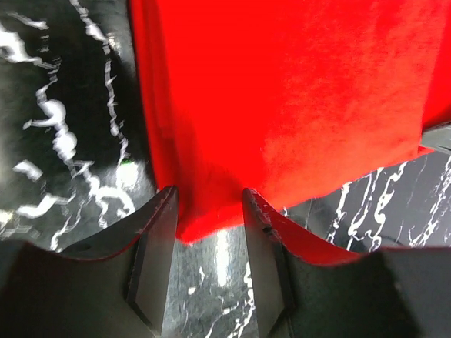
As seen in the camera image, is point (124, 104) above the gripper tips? yes
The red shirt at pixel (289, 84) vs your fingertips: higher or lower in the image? higher
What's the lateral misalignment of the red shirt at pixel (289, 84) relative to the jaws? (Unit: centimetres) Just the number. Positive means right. +4.2
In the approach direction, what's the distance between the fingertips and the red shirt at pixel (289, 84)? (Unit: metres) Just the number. 0.051
